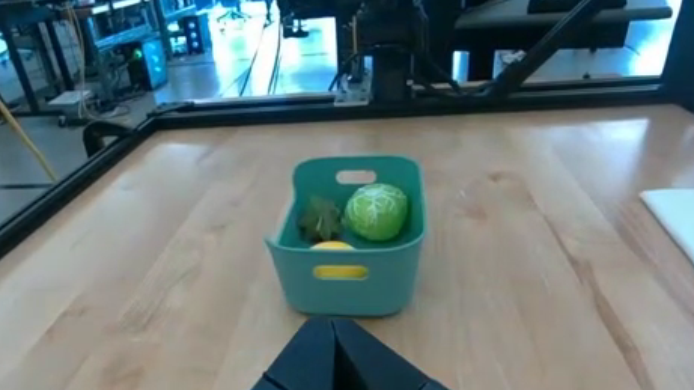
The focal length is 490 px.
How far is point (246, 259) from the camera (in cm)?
40.7
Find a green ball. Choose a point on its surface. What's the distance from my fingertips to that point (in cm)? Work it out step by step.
Where the fingertips would meet: pixel (335, 343), depth: about 11.0 cm
Green ball: pixel (378, 207), depth: about 38.5 cm
Forward = object depth - fingertip depth = 38.5 - 11.0 = 27.5 cm
Right of the fingertips: about 6.0 cm
Down from the fingertips: about -5.9 cm
Total distance = sqrt(forward^2 + right^2 + down^2) = sqrt(27.5^2 + 6.0^2 + (-5.9)^2) = 28.8 cm
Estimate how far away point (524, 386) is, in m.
0.264
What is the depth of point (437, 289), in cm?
34.5
